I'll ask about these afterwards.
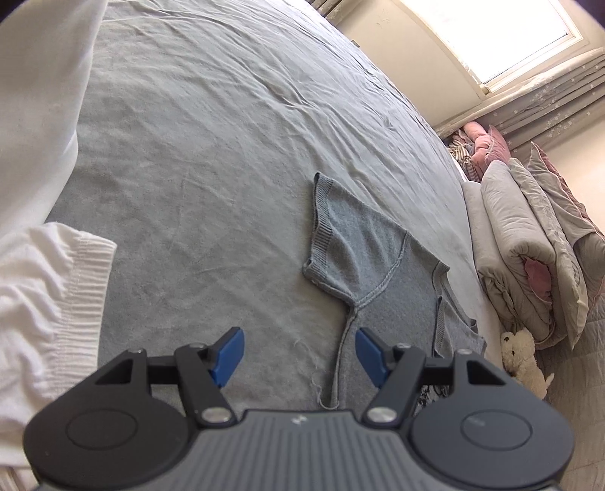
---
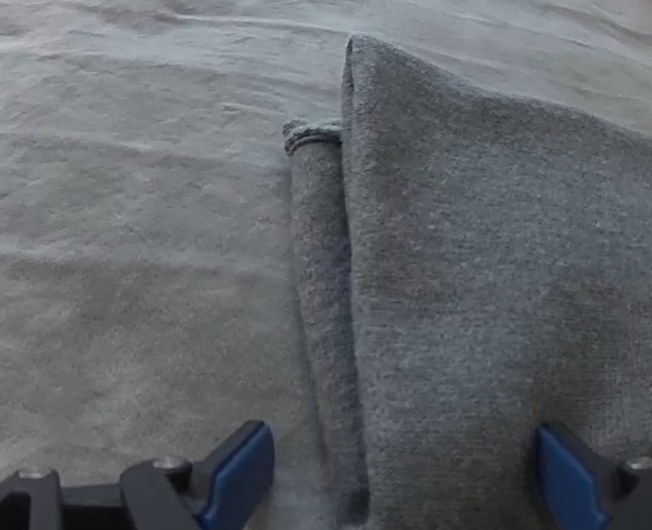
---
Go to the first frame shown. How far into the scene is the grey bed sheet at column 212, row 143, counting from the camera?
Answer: roughly 248 millimeters
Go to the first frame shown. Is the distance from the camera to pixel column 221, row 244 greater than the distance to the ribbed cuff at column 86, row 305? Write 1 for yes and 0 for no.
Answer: 1
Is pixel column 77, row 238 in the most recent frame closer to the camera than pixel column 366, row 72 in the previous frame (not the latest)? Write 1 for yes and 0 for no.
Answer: 1
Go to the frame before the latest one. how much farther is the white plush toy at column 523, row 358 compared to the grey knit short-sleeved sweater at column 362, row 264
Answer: roughly 235 millimeters
